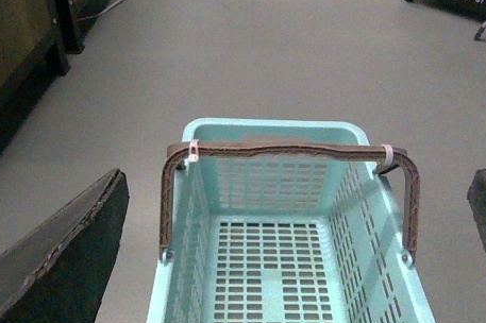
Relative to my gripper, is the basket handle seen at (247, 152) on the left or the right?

Left.

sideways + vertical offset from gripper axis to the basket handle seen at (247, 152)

Left 1.7 centimetres; down 20.0 centimetres.

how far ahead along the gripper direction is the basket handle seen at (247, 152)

27.9 centimetres.

